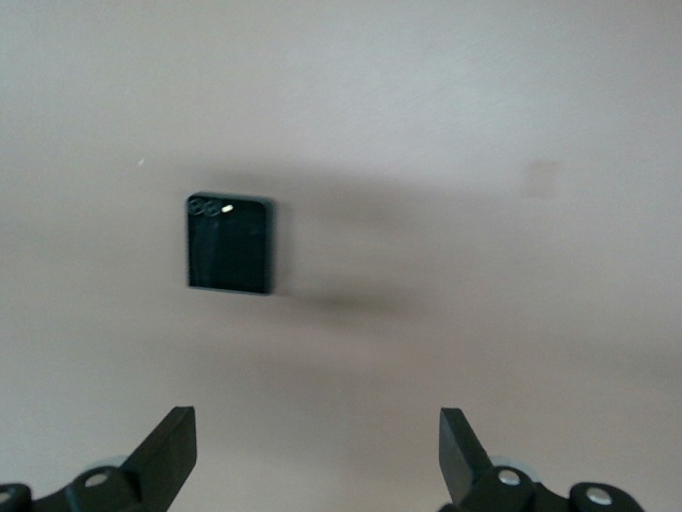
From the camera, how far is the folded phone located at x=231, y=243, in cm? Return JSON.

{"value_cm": 34.2}

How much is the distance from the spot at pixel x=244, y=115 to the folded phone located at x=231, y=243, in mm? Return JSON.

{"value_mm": 103}

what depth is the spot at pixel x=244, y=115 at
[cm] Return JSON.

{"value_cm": 32.3}

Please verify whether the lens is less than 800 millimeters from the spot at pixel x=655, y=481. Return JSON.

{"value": true}

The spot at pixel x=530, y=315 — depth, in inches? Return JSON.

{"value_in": 13.9}

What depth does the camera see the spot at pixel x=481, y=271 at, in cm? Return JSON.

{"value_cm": 34.4}

